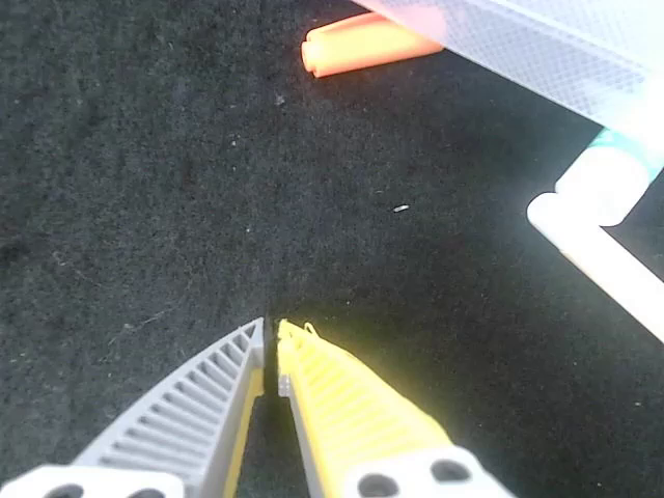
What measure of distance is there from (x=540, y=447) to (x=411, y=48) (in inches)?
4.92

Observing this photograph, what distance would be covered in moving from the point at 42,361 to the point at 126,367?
24 mm

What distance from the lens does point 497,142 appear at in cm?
14.6

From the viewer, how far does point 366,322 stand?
0.461ft

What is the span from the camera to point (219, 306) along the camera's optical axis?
0.459ft

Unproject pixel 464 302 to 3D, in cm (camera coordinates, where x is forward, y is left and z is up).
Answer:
(14.2, -4.3, -1.8)

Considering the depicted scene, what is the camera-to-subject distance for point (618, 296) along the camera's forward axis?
14.1cm

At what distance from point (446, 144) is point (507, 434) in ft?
0.29

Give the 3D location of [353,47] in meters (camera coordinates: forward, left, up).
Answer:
(0.143, -0.010, 0.059)

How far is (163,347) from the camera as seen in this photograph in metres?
0.14

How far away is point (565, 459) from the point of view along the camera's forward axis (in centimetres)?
13.9

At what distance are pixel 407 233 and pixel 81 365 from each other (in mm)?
103

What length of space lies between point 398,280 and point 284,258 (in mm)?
35

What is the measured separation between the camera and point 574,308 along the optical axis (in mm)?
142

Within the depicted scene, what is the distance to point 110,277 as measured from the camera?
140mm

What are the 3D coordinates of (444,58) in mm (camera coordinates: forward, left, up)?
(147, -39, 57)

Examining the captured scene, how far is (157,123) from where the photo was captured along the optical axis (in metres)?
0.14

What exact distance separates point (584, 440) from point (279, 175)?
0.394 feet
